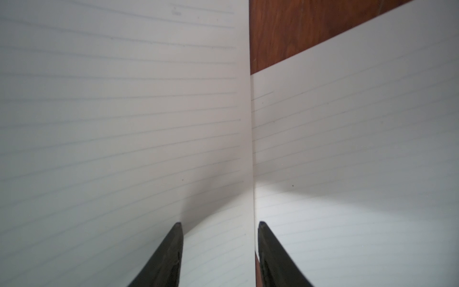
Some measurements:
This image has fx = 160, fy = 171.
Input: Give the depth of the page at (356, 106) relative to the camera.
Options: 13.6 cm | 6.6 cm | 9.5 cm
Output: 9.5 cm
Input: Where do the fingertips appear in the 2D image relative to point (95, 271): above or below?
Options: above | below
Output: above
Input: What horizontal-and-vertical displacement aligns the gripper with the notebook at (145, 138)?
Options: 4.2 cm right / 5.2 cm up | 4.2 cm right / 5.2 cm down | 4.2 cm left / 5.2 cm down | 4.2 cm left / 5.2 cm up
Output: 4.2 cm left / 5.2 cm up
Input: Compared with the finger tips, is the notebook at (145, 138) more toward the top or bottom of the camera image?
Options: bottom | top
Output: top
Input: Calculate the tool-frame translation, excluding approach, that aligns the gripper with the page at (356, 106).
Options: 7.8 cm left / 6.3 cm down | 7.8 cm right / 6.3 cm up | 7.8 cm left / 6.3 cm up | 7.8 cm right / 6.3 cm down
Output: 7.8 cm right / 6.3 cm up
